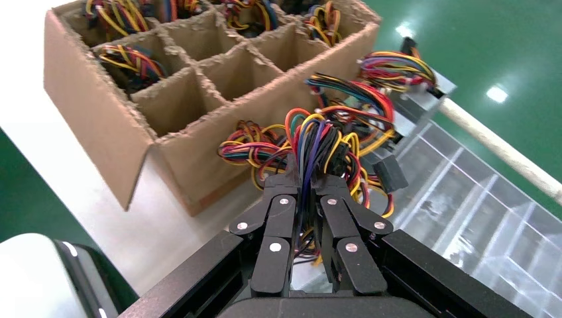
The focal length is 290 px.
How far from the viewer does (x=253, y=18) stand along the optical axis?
1.555ft

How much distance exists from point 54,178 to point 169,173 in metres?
0.36

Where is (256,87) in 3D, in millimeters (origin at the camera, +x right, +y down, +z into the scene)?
(-43, -119, 460)

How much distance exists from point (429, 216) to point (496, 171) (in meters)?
0.14

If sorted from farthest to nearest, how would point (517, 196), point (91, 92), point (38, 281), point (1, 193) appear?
point (1, 193) → point (38, 281) → point (517, 196) → point (91, 92)

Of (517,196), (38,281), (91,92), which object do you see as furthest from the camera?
(38,281)

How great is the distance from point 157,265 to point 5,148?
4.461 feet

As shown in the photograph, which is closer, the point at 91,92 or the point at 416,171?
the point at 91,92

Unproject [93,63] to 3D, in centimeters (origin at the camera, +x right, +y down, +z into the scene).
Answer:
(-22.0, -11.5, 33.3)

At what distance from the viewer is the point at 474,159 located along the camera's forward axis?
51.1 cm

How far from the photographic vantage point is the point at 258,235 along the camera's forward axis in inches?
4.07

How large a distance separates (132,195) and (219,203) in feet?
0.70

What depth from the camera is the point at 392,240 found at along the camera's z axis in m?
0.09

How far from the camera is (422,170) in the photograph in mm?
526

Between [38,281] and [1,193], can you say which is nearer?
[38,281]

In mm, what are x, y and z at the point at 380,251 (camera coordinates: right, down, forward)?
(33, 31, 99)

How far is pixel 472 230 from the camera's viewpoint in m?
0.48

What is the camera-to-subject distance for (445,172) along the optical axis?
1.732ft

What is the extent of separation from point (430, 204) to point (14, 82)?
0.88 meters

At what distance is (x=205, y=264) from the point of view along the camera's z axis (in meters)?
0.09

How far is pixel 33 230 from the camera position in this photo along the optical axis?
3.889 feet

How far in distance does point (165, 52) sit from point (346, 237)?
408mm

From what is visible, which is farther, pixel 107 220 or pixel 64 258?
pixel 64 258
